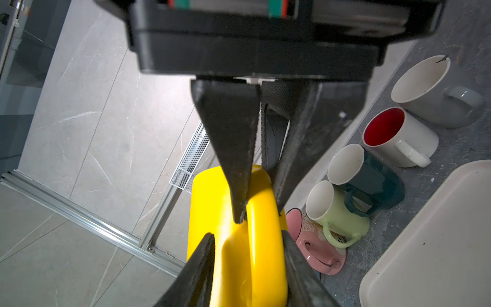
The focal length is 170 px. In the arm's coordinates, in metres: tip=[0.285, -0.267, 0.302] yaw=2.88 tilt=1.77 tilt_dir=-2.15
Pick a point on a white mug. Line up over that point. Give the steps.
White mug: pixel (398, 138)
Where the gripper would land: (244, 244)
Offset right in the picture ≈ 0.182 m
Offset up in the picture ≈ 0.199 m
Picture right, in the arm's axes = (cos(yaw), sin(yaw)) = (cos(2.88), sin(2.88)) = (-0.966, 0.259)
Picture up, in the arm's axes = (-sin(yaw), cos(yaw)) = (-0.259, -0.966)
Move = offset right × picture right + offset up × picture up = 0.182 × (-0.966, 0.259) + 0.199 × (-0.259, -0.966) = (-0.227, -0.145) m
Target = tip + move = (0.285, -0.267) + (-0.227, -0.145) = (0.058, -0.412) m
Length of the move = √((-0.227)² + (-0.145)²) = 0.269 m
Already lined up (within 0.02 m)? 0.269 ≥ 0.02, so no
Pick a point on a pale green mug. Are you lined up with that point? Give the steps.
Pale green mug: pixel (334, 215)
Where the gripper would land: (244, 244)
Offset right in the picture ≈ 0.018 m
Offset up in the picture ≈ 0.215 m
Picture right, in the arm's axes = (cos(yaw), sin(yaw)) = (cos(2.88), sin(2.88)) = (-0.966, 0.259)
Picture up, in the arm's axes = (-sin(yaw), cos(yaw)) = (-0.259, -0.966)
Move = offset right × picture right + offset up × picture up = 0.018 × (-0.966, 0.259) + 0.215 × (-0.259, -0.966) = (-0.073, -0.203) m
Target = tip + move = (0.285, -0.267) + (-0.073, -0.203) = (0.212, -0.470) m
Length of the move = √((-0.073)² + (-0.203)²) = 0.216 m
Lined up (within 0.02 m)? 0.216 ≥ 0.02, so no
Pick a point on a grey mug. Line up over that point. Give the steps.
Grey mug: pixel (435, 101)
Where the gripper would land: (244, 244)
Offset right in the picture ≈ 0.243 m
Offset up in the picture ≈ 0.172 m
Picture right, in the arm's axes = (cos(yaw), sin(yaw)) = (cos(2.88), sin(2.88)) = (-0.966, 0.259)
Picture up, in the arm's axes = (-sin(yaw), cos(yaw)) = (-0.259, -0.966)
Move = offset right × picture right + offset up × picture up = 0.243 × (-0.966, 0.259) + 0.172 × (-0.259, -0.966) = (-0.279, -0.103) m
Target = tip + move = (0.285, -0.267) + (-0.279, -0.103) = (0.006, -0.370) m
Length of the move = √((-0.279)² + (-0.103)²) = 0.297 m
Already lined up (within 0.02 m)? 0.297 ≥ 0.02, so no
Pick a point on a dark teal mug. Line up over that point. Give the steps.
Dark teal mug: pixel (372, 183)
Where the gripper would land: (244, 244)
Offset right in the picture ≈ 0.098 m
Offset up in the picture ≈ 0.194 m
Picture right, in the arm's axes = (cos(yaw), sin(yaw)) = (cos(2.88), sin(2.88)) = (-0.966, 0.259)
Picture up, in the arm's axes = (-sin(yaw), cos(yaw)) = (-0.259, -0.966)
Move = offset right × picture right + offset up × picture up = 0.098 × (-0.966, 0.259) + 0.194 × (-0.259, -0.966) = (-0.145, -0.162) m
Target = tip + move = (0.285, -0.267) + (-0.145, -0.162) = (0.140, -0.429) m
Length of the move = √((-0.145)² + (-0.162)²) = 0.217 m
Already lined up (within 0.02 m)? 0.217 ≥ 0.02, so no
